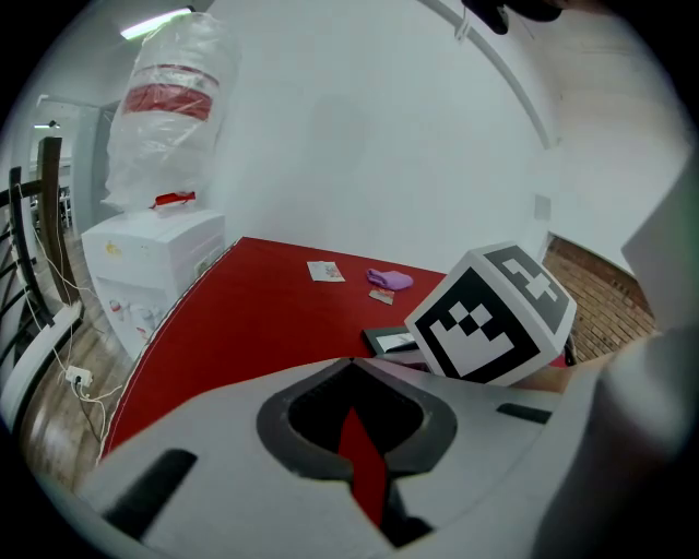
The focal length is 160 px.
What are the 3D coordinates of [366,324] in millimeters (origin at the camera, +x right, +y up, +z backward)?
(30, -85, -298)

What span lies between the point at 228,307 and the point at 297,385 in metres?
0.238

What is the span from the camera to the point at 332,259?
1.778 ft

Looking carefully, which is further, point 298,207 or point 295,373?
point 298,207

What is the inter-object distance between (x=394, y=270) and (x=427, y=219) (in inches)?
11.14

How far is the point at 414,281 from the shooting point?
589mm

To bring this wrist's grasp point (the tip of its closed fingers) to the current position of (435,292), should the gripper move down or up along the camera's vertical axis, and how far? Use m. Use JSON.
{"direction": "up", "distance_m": 0.046}

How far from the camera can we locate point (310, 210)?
52.6cm

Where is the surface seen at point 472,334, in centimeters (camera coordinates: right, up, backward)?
(6.2, -2.8, -7.1)

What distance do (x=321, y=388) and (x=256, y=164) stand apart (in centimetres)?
59.7

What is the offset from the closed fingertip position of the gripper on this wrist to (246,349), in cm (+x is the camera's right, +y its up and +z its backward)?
(-14.1, -3.7, -7.1)

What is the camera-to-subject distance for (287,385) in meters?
0.065

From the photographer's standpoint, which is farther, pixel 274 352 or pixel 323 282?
pixel 323 282

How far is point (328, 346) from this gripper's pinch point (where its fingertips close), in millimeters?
133

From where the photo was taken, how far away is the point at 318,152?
0.442 m

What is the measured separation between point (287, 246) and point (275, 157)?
0.950 feet

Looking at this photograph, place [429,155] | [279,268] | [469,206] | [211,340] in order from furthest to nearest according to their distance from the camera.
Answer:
[469,206] > [429,155] > [279,268] > [211,340]

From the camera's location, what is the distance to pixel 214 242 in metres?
0.378

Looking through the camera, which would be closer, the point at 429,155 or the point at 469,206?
the point at 429,155

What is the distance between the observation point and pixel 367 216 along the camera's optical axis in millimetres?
592

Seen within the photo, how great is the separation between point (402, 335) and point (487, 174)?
0.983 meters

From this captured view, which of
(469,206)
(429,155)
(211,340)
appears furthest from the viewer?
(469,206)

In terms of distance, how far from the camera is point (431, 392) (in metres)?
0.059

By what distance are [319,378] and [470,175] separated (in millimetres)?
976

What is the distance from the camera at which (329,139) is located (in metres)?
0.430

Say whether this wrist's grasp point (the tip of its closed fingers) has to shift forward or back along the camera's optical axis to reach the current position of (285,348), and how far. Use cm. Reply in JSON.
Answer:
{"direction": "forward", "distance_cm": 9.3}

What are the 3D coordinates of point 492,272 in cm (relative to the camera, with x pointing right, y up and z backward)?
(6.7, 0.3, -6.4)
